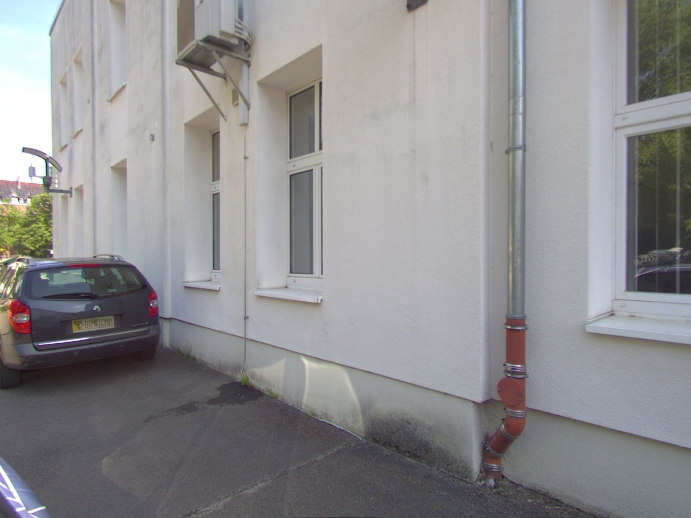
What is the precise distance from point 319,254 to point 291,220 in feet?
2.23

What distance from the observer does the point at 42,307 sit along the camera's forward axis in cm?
454

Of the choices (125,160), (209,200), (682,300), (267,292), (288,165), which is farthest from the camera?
(125,160)

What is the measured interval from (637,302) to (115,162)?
9126mm

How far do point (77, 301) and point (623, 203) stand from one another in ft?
17.0

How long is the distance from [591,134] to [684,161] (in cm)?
62

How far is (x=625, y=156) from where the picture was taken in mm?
2569

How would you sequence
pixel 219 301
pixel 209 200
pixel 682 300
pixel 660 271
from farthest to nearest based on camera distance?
1. pixel 209 200
2. pixel 219 301
3. pixel 660 271
4. pixel 682 300

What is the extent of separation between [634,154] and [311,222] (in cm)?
284

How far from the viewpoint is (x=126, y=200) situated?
9.31 meters

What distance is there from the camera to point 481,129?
2.72 meters

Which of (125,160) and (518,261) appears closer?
(518,261)

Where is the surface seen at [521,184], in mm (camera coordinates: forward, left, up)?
(2680, -1091, 451)

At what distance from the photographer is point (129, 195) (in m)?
8.06

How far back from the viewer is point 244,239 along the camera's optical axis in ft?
15.7

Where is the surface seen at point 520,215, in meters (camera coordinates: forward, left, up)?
(2.71, -1.10, 0.26)

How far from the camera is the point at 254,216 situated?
15.5ft

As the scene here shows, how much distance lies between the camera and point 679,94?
2410 millimetres

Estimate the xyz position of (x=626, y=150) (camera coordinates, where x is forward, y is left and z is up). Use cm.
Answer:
(253, -164, 62)

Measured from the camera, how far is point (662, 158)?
2.70 m

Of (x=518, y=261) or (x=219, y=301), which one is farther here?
(x=219, y=301)

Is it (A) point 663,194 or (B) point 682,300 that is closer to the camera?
(B) point 682,300

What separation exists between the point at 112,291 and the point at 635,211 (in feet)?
17.0
